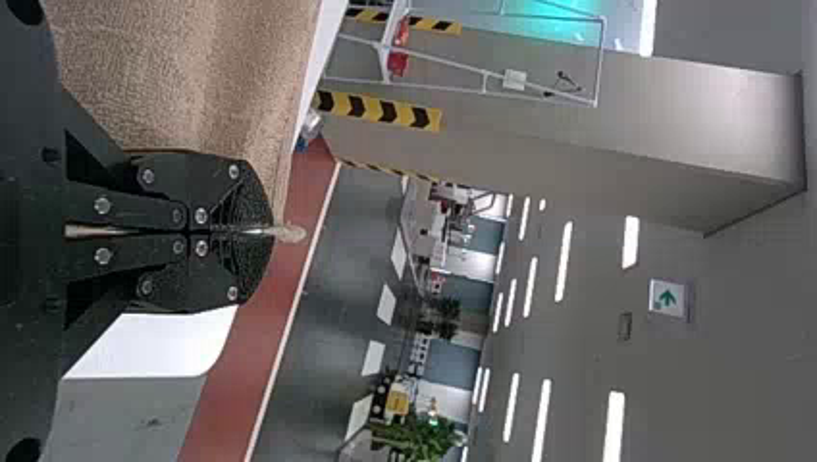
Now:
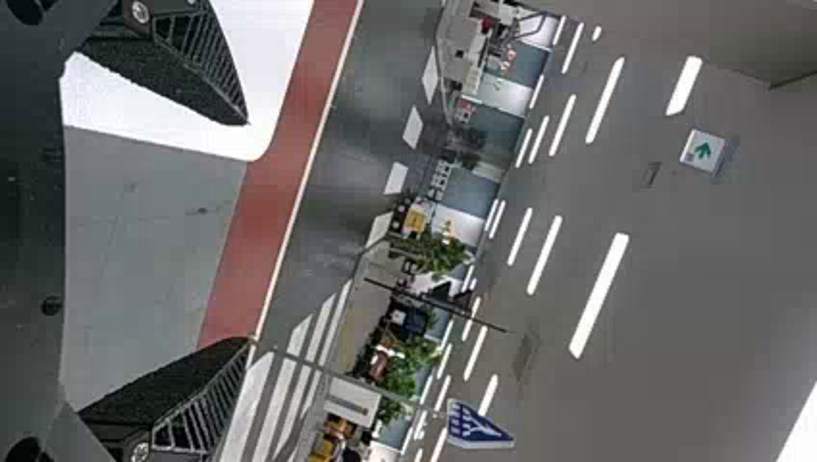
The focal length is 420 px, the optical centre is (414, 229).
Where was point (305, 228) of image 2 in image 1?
[274, 428]
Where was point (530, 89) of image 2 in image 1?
[494, 256]
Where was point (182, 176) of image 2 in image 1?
[134, 384]
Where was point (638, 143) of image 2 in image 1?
[605, 296]
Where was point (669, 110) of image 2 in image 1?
[624, 264]
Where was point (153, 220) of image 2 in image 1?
[90, 443]
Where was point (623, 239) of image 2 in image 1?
[619, 398]
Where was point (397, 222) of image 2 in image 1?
[378, 406]
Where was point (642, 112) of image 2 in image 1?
[600, 268]
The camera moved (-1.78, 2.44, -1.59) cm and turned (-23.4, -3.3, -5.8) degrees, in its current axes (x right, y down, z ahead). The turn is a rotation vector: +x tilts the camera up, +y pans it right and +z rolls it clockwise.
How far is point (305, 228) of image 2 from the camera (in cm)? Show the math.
Match in image 1: (274, 428)
Lens distortion: small
With the camera's turn undone = (274, 428) rotated by (23.4, 3.3, 5.8) degrees = (303, 230)
Disparity in x = 303 - 305 = -2 px, too small to triangulate
Depth by eye ≈ 351.0 cm
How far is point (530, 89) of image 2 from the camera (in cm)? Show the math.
Match in image 1: (494, 256)
Lens distortion: small
With the camera's turn undone = (494, 256) rotated by (23.4, 3.3, 5.8) degrees = (531, 88)
Disparity in x = 531 - 530 = 1 px, too small to triangulate
Depth by eye ≈ 1365.2 cm
